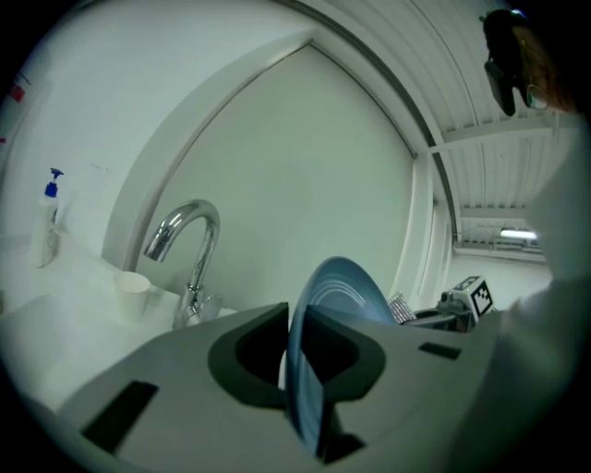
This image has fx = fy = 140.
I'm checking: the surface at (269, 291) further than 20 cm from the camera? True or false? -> True
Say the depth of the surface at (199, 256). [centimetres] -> 21.9 cm, roughly.
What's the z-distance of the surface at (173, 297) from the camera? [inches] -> Close to 9.6 in.
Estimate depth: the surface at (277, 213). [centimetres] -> The surface at (277, 213) sits about 50.8 cm away.
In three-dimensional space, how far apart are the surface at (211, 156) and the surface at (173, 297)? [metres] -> Roughly 0.431 m in a straight line.
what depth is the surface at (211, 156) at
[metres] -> Estimated at 0.390 m.
